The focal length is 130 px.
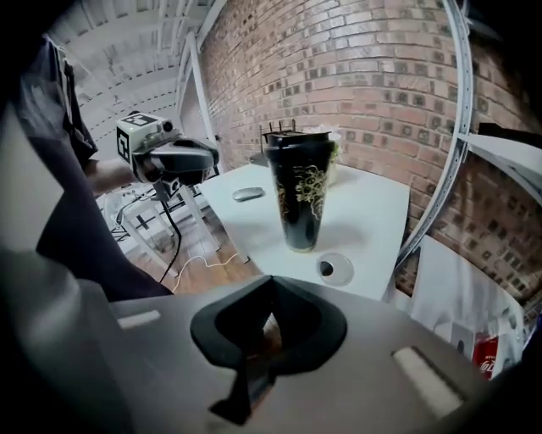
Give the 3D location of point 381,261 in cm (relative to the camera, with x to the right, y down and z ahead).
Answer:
(20.5, 9.1, 19.1)

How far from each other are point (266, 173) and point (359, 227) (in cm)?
47.1

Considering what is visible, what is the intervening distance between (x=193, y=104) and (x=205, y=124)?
54.42 inches

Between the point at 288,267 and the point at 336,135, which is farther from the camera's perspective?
the point at 336,135

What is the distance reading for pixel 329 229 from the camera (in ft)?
0.911

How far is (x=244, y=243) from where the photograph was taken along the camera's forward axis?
0.923 ft

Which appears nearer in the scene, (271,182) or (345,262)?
(345,262)

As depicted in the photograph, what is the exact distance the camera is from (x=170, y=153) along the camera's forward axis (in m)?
0.128

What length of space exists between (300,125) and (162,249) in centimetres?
208.2

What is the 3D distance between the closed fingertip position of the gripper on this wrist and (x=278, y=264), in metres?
0.131

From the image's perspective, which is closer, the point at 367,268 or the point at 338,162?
the point at 367,268

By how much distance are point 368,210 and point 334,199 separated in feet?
0.344

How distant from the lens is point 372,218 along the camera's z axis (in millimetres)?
279

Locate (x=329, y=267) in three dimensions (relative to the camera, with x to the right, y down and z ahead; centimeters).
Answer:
(10.1, 9.6, 20.7)

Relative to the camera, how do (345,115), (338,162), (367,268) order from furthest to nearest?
(338,162) → (345,115) → (367,268)

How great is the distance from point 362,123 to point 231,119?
135.8 cm

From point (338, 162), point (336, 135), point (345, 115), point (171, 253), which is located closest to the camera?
point (336, 135)

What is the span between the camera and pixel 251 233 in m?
0.302

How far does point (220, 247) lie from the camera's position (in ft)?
4.310

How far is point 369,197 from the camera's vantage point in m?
0.350

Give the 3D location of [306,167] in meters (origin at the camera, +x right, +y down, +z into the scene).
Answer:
(0.036, -0.050, 0.131)

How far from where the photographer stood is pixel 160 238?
1561 millimetres

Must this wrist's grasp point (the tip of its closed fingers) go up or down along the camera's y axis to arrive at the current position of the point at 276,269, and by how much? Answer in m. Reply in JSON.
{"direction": "down", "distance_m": 0.049}

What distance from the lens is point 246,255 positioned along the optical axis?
10.35 inches

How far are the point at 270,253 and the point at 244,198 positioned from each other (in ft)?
0.756

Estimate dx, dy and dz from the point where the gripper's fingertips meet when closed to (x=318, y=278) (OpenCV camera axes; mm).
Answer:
(83, 57, 90)

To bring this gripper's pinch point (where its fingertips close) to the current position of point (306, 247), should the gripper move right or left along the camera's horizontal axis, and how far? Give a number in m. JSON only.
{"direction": "right", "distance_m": 0.070}
